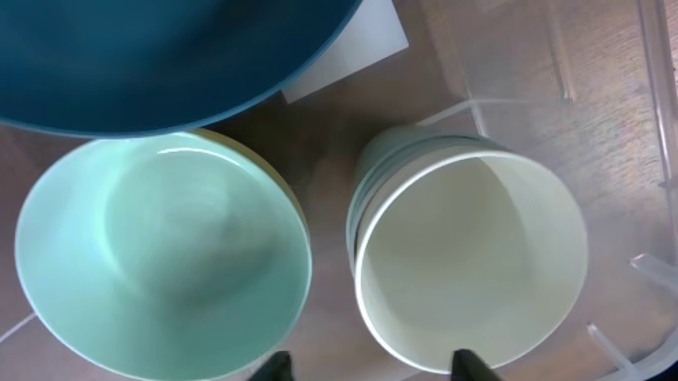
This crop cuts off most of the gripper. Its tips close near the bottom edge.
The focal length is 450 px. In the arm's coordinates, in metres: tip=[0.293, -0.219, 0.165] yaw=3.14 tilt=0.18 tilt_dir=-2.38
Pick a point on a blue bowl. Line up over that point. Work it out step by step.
Blue bowl: at (89, 52)
Spot straight below the gripper: (336, 178)
Error right in the picture ≈ -0.102 m
Error up in the picture ≈ 0.067 m
Picture right, in the arm's axes = (cos(yaw), sin(yaw)) = (cos(3.14), sin(3.14)) = (-1.000, 0.002)
Picture up, in the arm's axes = (-sin(yaw), cos(yaw)) = (-0.002, -1.000)
Move = error right × picture right + error up × picture up = -0.102 × (-1.000, 0.002) + 0.067 × (-0.002, -1.000) = (0.102, -0.067) m
Goal = tip + move = (0.293, -0.219) + (0.102, -0.067) = (0.395, -0.286) m
Length of the move = √(0.102² + (-0.067)²) = 0.122 m
Lined up already (within 0.02 m)? 0.122 ≥ 0.02, so no
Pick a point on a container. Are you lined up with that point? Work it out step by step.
Container: at (532, 67)
Spot straight below the gripper: (336, 178)
Error right in the picture ≈ 0.113 m
Error up in the picture ≈ 0.062 m
Picture right, in the arm's axes = (cos(yaw), sin(yaw)) = (cos(3.14), sin(3.14)) = (-1.000, 0.002)
Picture up, in the arm's axes = (-sin(yaw), cos(yaw)) = (-0.002, -1.000)
Move = error right × picture right + error up × picture up = 0.113 × (-1.000, 0.002) + 0.062 × (-0.002, -1.000) = (-0.113, -0.062) m
Goal = tip + move = (0.293, -0.219) + (-0.113, -0.062) = (0.180, -0.281) m
Length of the move = √((-0.113)² + (-0.062)²) = 0.129 m
Lined up (within 0.02 m)? 0.129 ≥ 0.02, so no
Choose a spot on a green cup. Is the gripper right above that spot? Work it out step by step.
Green cup: at (164, 256)
Spot straight below the gripper: (336, 178)
Error right in the picture ≈ -0.093 m
Error up in the picture ≈ -0.034 m
Picture right, in the arm's axes = (cos(yaw), sin(yaw)) = (cos(3.14), sin(3.14)) = (-1.000, 0.002)
Picture up, in the arm's axes = (-sin(yaw), cos(yaw)) = (-0.002, -1.000)
Move = error right × picture right + error up × picture up = -0.093 × (-1.000, 0.002) + (-0.034) × (-0.002, -1.000) = (0.093, 0.034) m
Goal = tip + move = (0.293, -0.219) + (0.093, 0.034) = (0.386, -0.185) m
Length of the move = √(0.093² + 0.034²) = 0.099 m
Lined up (within 0.02 m)? 0.099 ≥ 0.02, so no
